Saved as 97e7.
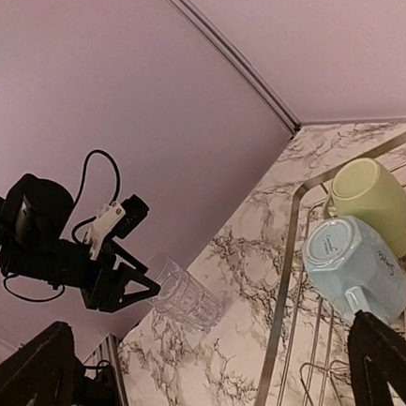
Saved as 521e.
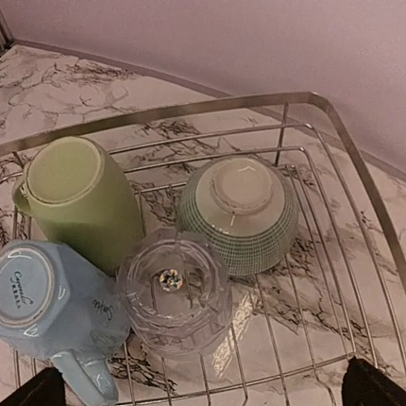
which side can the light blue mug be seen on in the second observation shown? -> left
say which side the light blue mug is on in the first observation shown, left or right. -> right
